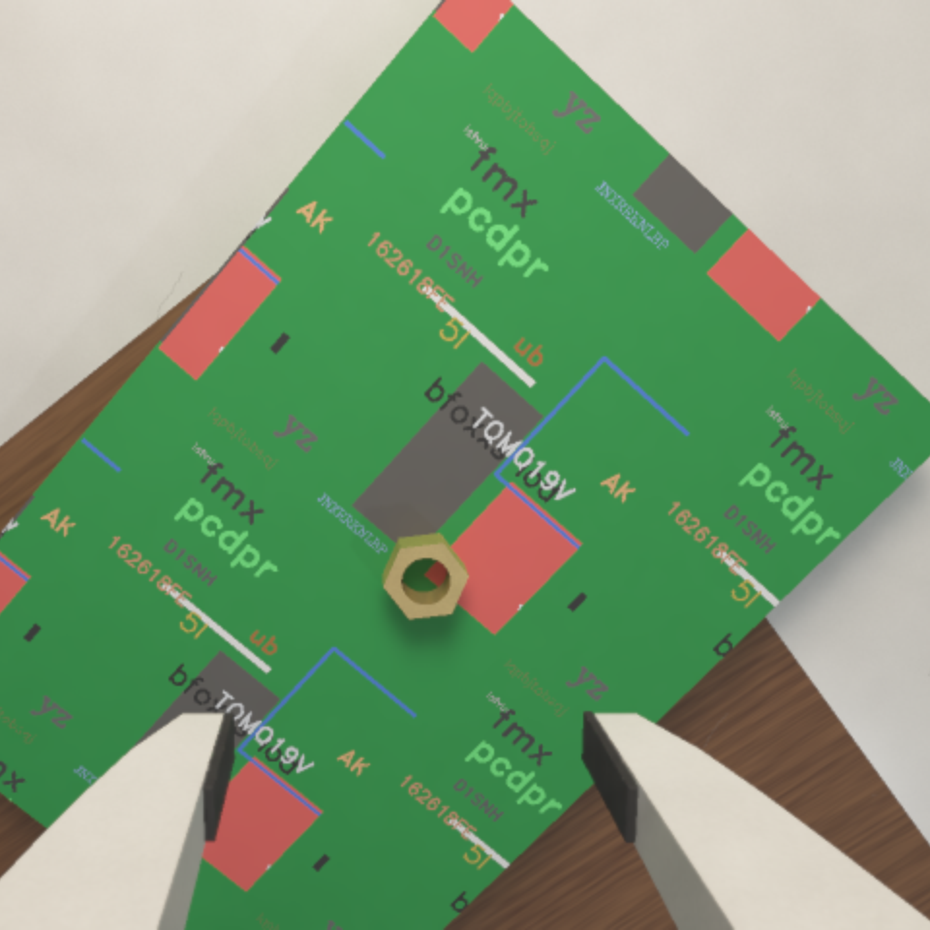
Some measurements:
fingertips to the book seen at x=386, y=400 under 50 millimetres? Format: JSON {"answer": false}
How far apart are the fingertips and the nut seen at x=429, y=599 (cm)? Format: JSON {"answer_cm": 10.0}
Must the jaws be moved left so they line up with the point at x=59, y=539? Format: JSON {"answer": true}
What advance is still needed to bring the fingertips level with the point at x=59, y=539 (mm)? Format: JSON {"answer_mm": 107}
